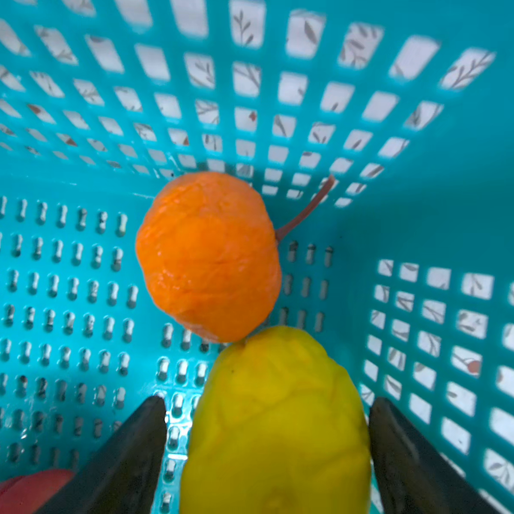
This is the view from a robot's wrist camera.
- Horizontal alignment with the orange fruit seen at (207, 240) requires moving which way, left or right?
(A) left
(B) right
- A
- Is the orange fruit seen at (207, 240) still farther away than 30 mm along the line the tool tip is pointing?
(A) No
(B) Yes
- A
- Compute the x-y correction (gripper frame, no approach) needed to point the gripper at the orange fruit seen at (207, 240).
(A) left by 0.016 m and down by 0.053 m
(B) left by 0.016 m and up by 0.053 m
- B
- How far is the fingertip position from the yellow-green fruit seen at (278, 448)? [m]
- 0.022 m.
